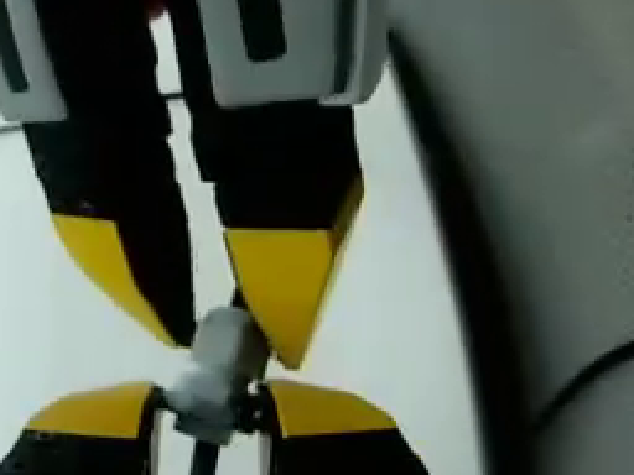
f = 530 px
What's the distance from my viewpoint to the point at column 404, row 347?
9.2 inches.
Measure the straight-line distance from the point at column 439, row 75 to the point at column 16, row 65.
8.5 inches.
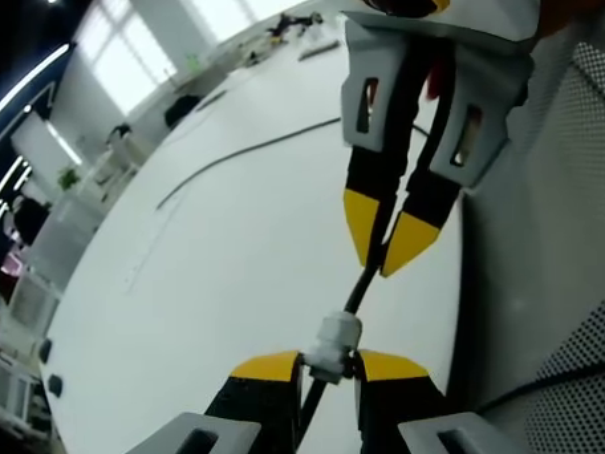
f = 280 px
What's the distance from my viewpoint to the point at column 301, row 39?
47.1 inches.
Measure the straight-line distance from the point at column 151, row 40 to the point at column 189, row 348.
127.6 inches.
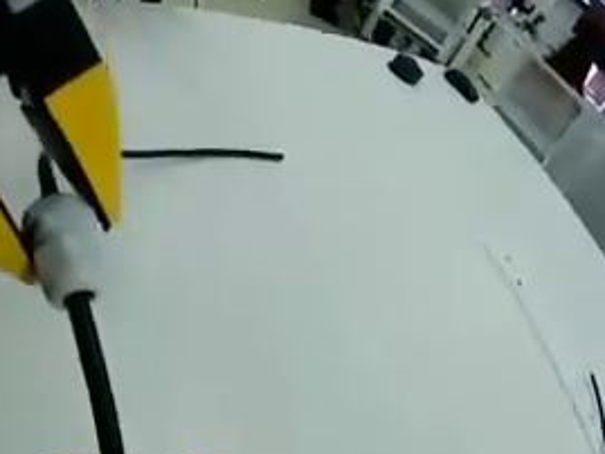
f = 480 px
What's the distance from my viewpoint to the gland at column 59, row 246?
4.1 inches.
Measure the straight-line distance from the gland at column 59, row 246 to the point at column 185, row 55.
17.9 inches.
